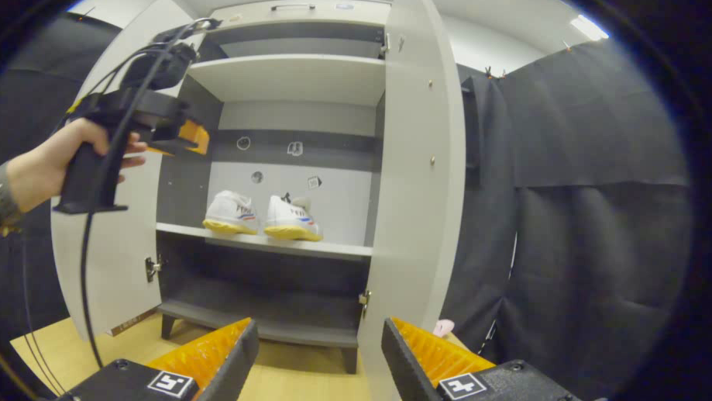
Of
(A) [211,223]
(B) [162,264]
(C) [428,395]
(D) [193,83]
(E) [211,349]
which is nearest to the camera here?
(C) [428,395]

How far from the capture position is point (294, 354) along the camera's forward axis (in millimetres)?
452

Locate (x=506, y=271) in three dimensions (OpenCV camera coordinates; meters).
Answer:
(0.722, 0.345, 0.966)

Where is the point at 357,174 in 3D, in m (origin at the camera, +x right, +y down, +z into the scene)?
(0.006, -0.083, 0.704)

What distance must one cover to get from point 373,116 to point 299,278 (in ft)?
1.89

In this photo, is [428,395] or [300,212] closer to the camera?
[428,395]

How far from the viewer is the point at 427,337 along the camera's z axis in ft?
0.36

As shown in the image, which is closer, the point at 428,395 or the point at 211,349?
the point at 428,395

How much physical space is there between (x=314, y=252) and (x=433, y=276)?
20.08 inches

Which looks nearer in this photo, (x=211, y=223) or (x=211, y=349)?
(x=211, y=349)

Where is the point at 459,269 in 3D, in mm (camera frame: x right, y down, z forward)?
(457, 321, 973)

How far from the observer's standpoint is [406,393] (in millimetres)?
80

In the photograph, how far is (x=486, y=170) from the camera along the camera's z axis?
3.301ft

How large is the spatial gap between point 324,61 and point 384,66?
5.23 inches

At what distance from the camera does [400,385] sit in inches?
3.53

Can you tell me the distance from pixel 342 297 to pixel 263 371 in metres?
0.30

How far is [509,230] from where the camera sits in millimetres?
975

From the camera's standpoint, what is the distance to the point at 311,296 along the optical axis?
22.97 inches

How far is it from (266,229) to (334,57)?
43.9cm

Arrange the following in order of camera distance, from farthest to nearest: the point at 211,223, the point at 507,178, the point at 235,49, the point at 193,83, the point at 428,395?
the point at 507,178 → the point at 235,49 → the point at 193,83 → the point at 211,223 → the point at 428,395

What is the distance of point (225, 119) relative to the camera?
67.4 cm

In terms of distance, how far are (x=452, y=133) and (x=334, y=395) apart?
50.0 centimetres

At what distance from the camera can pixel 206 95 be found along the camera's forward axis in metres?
0.56
